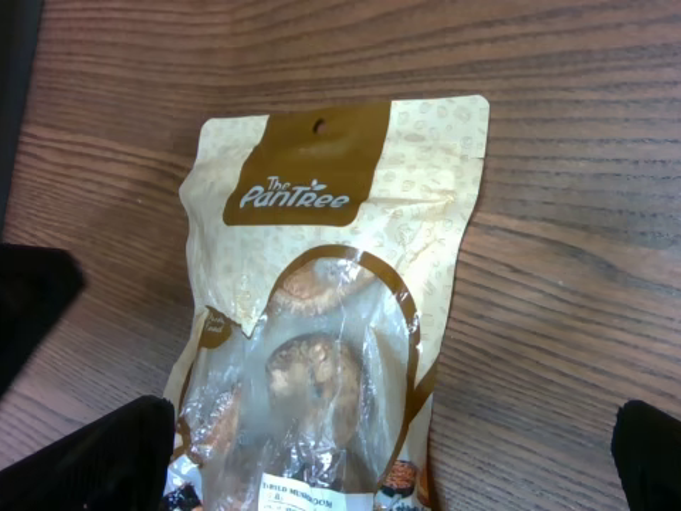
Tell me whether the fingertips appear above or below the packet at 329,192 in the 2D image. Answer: below
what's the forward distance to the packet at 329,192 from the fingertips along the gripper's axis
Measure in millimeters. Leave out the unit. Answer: 117
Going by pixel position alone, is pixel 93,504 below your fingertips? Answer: yes
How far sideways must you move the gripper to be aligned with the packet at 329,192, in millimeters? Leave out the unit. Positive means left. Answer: 29
